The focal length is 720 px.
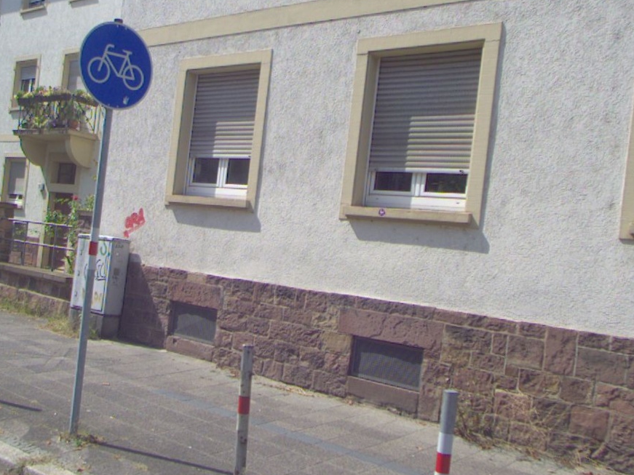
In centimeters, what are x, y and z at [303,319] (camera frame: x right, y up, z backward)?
(-15, -85, -767)

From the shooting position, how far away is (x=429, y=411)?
6.73 m

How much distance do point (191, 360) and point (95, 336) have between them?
146 cm

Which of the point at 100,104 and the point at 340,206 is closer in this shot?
the point at 100,104

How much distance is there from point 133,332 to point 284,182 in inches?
115

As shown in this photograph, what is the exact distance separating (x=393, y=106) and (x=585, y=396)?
3.23m

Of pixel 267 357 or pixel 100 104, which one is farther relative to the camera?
pixel 267 357

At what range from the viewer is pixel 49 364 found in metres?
7.34

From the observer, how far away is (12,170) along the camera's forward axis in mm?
22238

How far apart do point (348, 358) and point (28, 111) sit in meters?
16.4

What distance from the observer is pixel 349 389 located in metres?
7.23

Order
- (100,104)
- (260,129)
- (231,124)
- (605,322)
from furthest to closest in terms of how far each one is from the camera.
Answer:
(231,124), (260,129), (605,322), (100,104)

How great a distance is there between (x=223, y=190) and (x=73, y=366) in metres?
2.75

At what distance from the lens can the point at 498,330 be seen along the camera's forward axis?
21.3ft

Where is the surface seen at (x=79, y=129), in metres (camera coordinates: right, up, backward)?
(-6.88, 2.99, -20.27)

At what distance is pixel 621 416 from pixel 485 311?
1354 millimetres

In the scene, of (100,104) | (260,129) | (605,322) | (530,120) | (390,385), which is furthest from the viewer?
(260,129)

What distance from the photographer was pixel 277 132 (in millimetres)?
8135

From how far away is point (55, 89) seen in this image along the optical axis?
62.3 ft

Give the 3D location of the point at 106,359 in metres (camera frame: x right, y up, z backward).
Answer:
(-2.41, -1.34, -7.97)

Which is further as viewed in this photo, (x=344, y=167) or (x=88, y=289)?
(x=88, y=289)

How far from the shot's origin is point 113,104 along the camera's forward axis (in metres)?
5.06

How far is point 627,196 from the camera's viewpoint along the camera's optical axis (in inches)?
237
